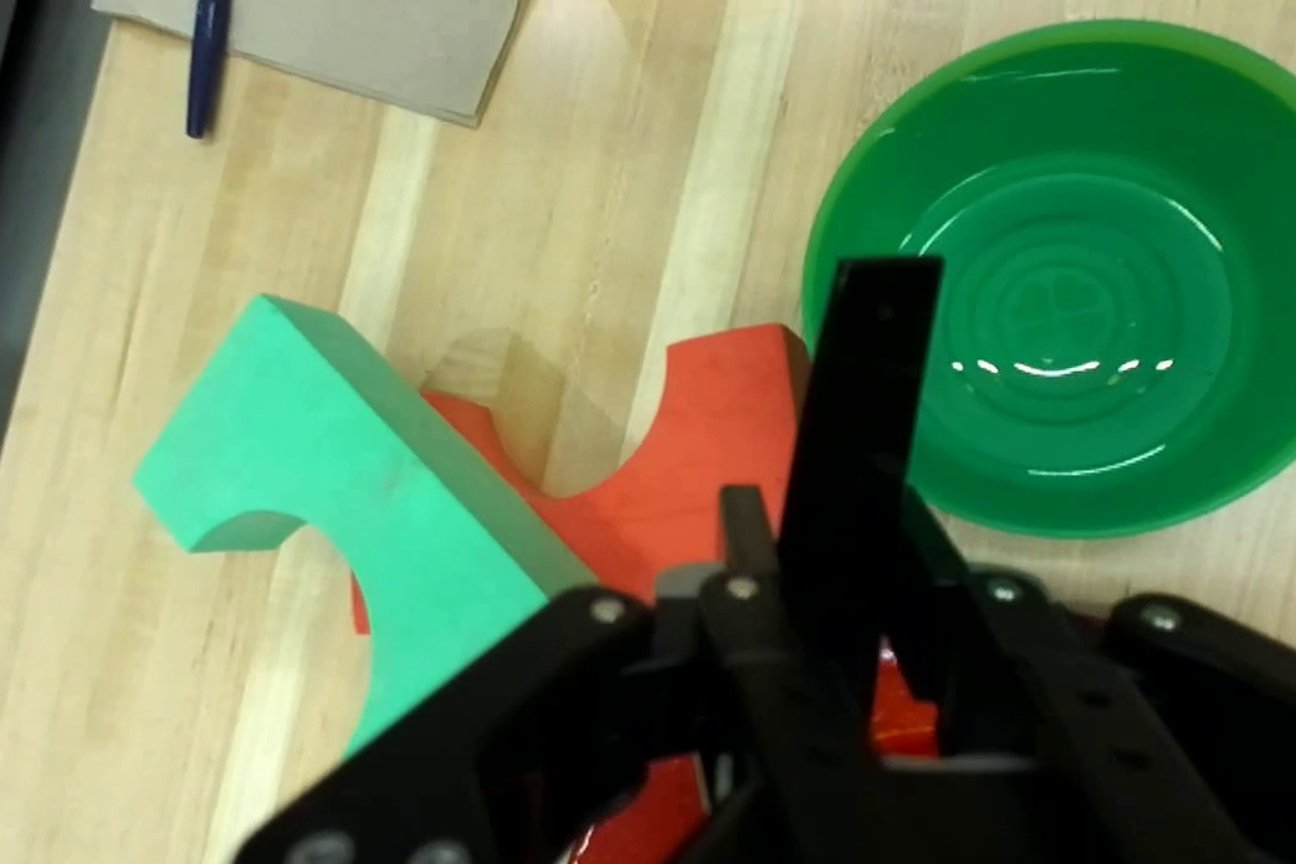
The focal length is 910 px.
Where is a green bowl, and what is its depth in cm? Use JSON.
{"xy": [1089, 280], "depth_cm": 24.6}
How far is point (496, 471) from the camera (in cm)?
27.4
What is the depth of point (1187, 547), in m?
0.241
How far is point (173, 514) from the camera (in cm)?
27.5
